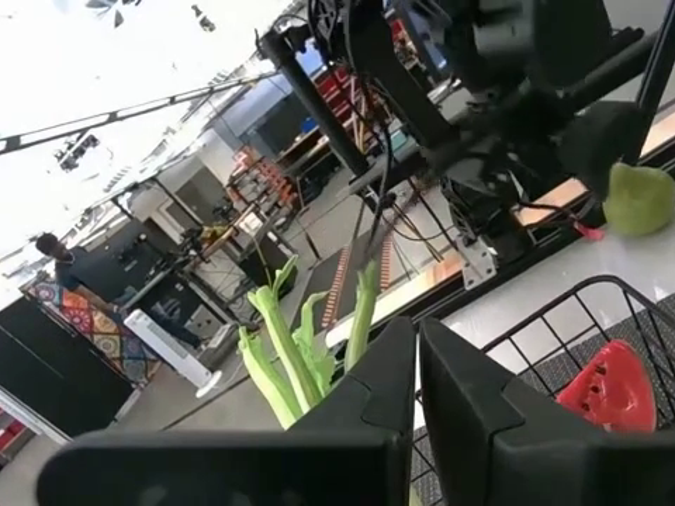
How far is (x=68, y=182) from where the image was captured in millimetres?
4320

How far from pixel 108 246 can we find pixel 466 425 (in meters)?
4.319

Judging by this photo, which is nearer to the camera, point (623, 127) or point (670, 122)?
point (623, 127)

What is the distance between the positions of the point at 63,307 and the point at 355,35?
4.588 meters

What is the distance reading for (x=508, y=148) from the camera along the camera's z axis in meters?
0.368

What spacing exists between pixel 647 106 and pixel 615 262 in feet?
0.603

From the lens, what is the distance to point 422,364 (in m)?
0.090

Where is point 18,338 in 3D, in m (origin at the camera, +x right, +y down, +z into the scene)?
(-2.800, 0.752, 4.225)

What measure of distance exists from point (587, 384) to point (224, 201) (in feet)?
14.994

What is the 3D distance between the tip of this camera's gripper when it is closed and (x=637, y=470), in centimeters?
7.5

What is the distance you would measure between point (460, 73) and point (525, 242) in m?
0.314

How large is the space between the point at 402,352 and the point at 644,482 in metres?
0.051

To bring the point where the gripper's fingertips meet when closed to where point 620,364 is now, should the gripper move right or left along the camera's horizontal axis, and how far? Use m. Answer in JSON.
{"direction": "right", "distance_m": 0.174}

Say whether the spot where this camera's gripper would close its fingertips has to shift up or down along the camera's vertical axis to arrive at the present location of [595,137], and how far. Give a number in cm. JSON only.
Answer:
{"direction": "up", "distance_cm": 10.2}

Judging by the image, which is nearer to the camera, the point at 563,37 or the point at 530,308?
the point at 563,37

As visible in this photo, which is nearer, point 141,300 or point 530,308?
point 530,308

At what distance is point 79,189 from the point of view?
435.8 cm

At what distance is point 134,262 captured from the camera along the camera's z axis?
3967 millimetres

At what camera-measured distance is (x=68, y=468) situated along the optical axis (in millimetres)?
37

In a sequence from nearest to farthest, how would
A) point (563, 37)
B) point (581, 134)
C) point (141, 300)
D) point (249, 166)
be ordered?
point (563, 37) → point (581, 134) → point (141, 300) → point (249, 166)

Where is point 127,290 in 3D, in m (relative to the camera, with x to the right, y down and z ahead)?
(-1.747, 0.312, 3.950)

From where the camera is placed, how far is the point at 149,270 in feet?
13.164

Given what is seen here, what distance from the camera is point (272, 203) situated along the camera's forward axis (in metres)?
4.620

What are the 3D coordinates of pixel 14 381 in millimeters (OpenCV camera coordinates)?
(-2777, 1113, 4134)

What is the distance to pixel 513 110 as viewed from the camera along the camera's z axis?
354 mm

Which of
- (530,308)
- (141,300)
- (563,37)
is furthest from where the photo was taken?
(141,300)

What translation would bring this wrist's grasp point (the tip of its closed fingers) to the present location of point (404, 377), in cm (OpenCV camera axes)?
(-0.8, 0.0, -3.6)
